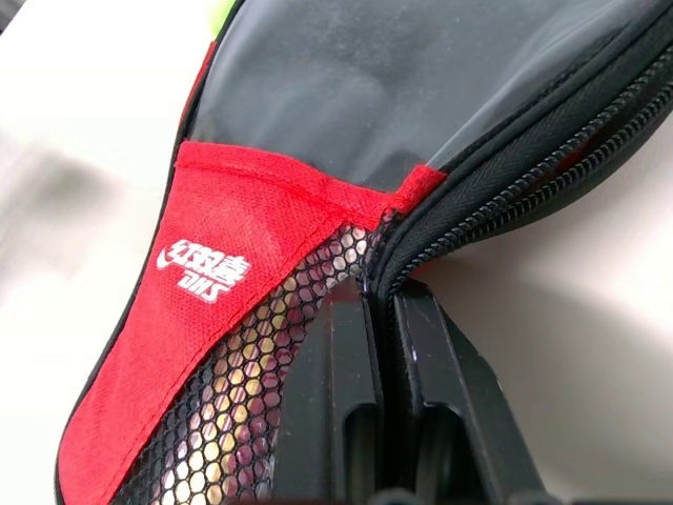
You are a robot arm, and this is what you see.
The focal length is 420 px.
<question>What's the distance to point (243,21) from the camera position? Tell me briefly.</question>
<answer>From the viewpoint of this photo, point (243,21) is 15.4 cm away.</answer>
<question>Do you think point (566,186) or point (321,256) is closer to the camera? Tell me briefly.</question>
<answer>Comparing point (566,186) with point (321,256), the nearer to the camera is point (566,186).</answer>
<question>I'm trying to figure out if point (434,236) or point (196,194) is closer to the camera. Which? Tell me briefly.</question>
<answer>Checking point (434,236) against point (196,194), the one with less depth is point (434,236).</answer>
